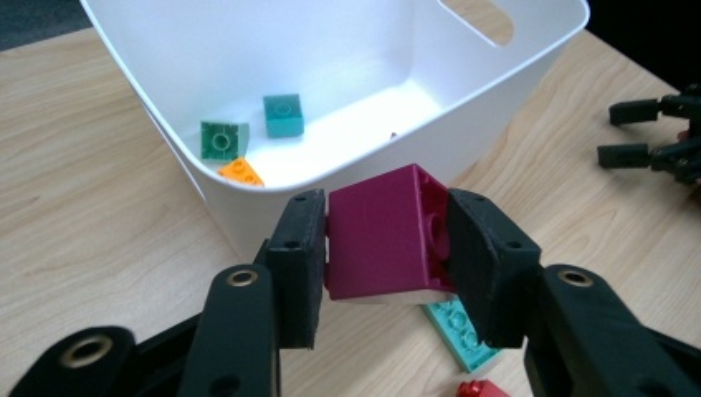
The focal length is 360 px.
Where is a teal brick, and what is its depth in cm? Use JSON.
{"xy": [283, 114], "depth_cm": 30.7}
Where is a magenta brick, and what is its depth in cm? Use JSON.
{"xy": [389, 232], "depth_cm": 9.6}
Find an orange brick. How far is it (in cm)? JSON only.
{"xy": [240, 172], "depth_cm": 27.5}
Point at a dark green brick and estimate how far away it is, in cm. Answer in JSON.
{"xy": [222, 139], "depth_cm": 29.0}
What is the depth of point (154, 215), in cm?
27.5
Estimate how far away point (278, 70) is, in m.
0.321
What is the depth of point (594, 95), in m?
0.413
